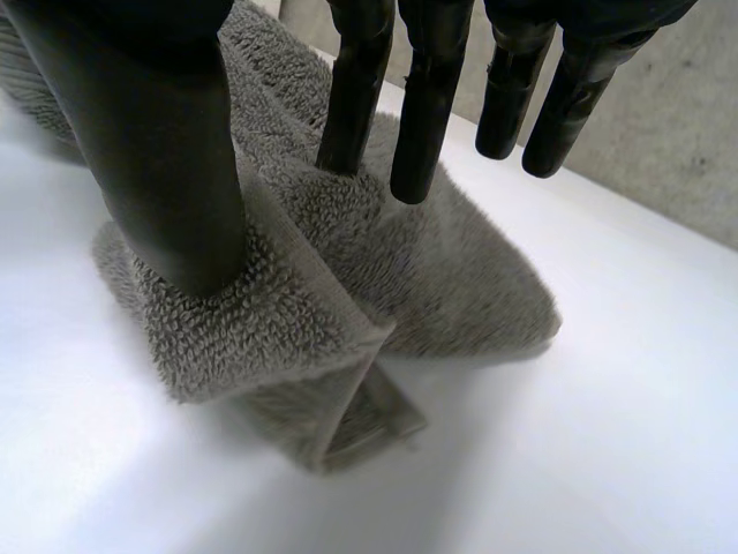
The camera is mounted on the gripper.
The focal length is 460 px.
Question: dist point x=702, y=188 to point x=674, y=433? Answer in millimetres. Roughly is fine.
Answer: 421

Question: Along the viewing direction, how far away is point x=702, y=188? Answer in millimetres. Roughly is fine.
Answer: 565

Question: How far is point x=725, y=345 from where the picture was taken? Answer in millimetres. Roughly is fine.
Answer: 370

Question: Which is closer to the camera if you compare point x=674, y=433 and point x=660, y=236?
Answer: point x=674, y=433

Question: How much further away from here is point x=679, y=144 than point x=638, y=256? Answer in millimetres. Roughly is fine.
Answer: 100

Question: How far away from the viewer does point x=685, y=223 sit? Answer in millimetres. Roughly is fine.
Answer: 585

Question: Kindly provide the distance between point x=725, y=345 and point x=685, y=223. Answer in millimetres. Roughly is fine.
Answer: 276

